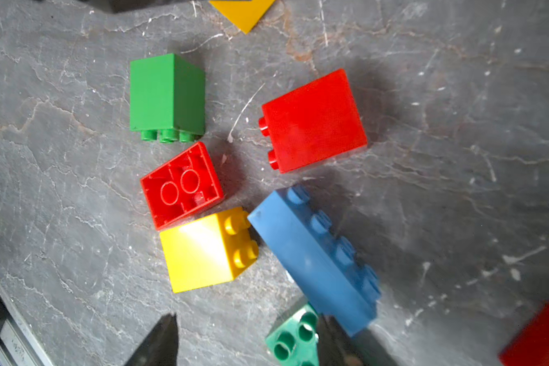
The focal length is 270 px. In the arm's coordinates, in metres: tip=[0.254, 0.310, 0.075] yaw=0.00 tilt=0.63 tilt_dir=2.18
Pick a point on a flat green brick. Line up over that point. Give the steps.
Flat green brick: at (291, 343)
Where the gripper would land: (296, 273)
Error right in the image ≈ 0.002 m
Error up in the image ≈ -0.025 m
Image right, in the arm's axes = (cos(yaw), sin(yaw)) = (cos(0.00), sin(0.00)) = (1.000, 0.000)
Image up, in the arm's axes = (-sin(yaw), cos(yaw)) = (0.000, 1.000)
Move = error right · image right + error up · image up = 0.002 · (1.000, 0.000) + (-0.025) · (0.000, 1.000) = (0.002, -0.025) m
Goal = tip + move = (0.254, 0.310) + (0.002, -0.025) = (0.256, 0.285) m
Length of the move = √(0.002² + (-0.025)²) = 0.025 m
Already lined up (within 0.02 m)? 0.025 ≥ 0.02, so no
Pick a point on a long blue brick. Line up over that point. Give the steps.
Long blue brick: at (315, 256)
Where the gripper would land: (296, 273)
Error right in the image ≈ 0.016 m
Error up in the image ≈ 0.018 m
Image right, in the arm's axes = (cos(yaw), sin(yaw)) = (cos(0.00), sin(0.00)) = (1.000, 0.000)
Image up, in the arm's axes = (-sin(yaw), cos(yaw)) = (0.000, 1.000)
Move = error right · image right + error up · image up = 0.016 · (1.000, 0.000) + 0.018 · (0.000, 1.000) = (0.016, 0.018) m
Goal = tip + move = (0.254, 0.310) + (0.016, 0.018) = (0.270, 0.328) m
Length of the move = √(0.016² + 0.018²) = 0.024 m
Already lined up (within 0.02 m)? 0.024 ≥ 0.02, so no
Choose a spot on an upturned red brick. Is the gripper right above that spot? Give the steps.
Upturned red brick: at (180, 184)
Where the gripper would land: (296, 273)
Error right in the image ≈ -0.064 m
Error up in the image ≈ 0.046 m
Image right, in the arm's axes = (cos(yaw), sin(yaw)) = (cos(0.00), sin(0.00)) = (1.000, 0.000)
Image up, in the arm's axes = (-sin(yaw), cos(yaw)) = (0.000, 1.000)
Move = error right · image right + error up · image up = -0.064 · (1.000, 0.000) + 0.046 · (0.000, 1.000) = (-0.064, 0.046) m
Goal = tip + move = (0.254, 0.310) + (-0.064, 0.046) = (0.190, 0.356) m
Length of the move = √((-0.064)² + 0.046²) = 0.079 m
Lined up (within 0.02 m)? 0.079 ≥ 0.02, so no
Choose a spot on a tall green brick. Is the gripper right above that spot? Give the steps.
Tall green brick: at (166, 95)
Where the gripper would land: (296, 273)
Error right in the image ≈ -0.064 m
Error up in the image ≈ 0.091 m
Image right, in the arm's axes = (cos(yaw), sin(yaw)) = (cos(0.00), sin(0.00)) = (1.000, 0.000)
Image up, in the arm's axes = (-sin(yaw), cos(yaw)) = (0.000, 1.000)
Move = error right · image right + error up · image up = -0.064 · (1.000, 0.000) + 0.091 · (0.000, 1.000) = (-0.064, 0.091) m
Goal = tip + move = (0.254, 0.310) + (-0.064, 0.091) = (0.190, 0.401) m
Length of the move = √((-0.064)² + 0.091²) = 0.111 m
Lined up (within 0.02 m)? 0.111 ≥ 0.02, so no
